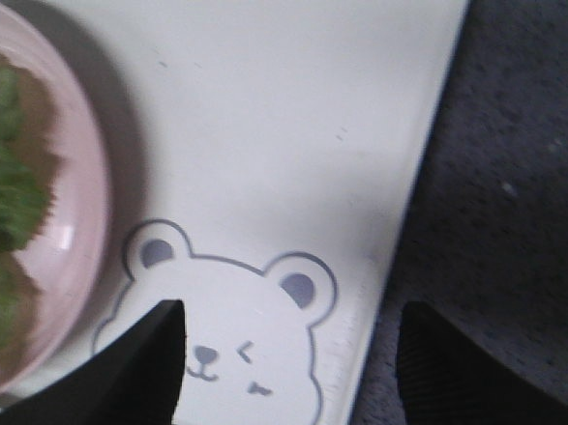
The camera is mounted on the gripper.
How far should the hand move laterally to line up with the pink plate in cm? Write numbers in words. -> left eleven centimetres
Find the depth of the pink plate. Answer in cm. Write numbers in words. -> twenty-four centimetres
